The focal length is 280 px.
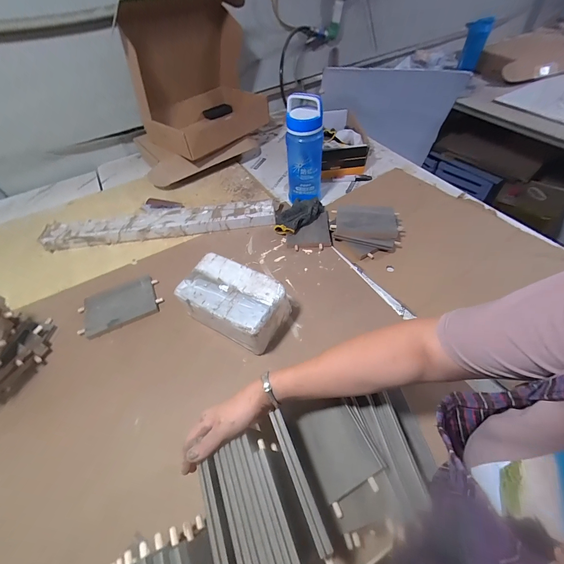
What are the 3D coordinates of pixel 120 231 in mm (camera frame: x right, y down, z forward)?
(-452, -141, 769)

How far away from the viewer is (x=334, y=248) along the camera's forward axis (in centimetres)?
72.4

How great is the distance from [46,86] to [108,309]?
2.563 feet

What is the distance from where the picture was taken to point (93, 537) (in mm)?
396

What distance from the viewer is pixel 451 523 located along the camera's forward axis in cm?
30.5

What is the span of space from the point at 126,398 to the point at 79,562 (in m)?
0.22

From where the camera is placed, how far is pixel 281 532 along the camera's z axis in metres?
0.31

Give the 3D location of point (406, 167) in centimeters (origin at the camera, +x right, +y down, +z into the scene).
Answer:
(45.0, -41.2, 99.3)

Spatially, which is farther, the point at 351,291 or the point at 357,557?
the point at 351,291

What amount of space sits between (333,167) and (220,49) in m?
0.65

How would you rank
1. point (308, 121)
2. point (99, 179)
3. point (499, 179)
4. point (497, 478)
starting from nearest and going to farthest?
point (497, 478)
point (308, 121)
point (99, 179)
point (499, 179)

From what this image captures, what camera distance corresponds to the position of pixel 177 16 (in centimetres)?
91.9

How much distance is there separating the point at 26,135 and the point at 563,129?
201.0 cm

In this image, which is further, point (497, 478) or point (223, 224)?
point (223, 224)

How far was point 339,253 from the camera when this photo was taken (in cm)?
71.6

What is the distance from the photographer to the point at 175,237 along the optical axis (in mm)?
790

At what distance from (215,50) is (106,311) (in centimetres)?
106.4

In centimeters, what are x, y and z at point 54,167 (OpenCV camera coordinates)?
(-86.2, -43.3, 104.3)

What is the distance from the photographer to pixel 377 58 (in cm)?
152.9

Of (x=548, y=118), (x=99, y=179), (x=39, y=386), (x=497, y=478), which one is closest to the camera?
(x=497, y=478)

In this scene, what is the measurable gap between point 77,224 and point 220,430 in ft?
2.50

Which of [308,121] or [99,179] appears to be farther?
[99,179]

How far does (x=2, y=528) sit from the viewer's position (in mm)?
415
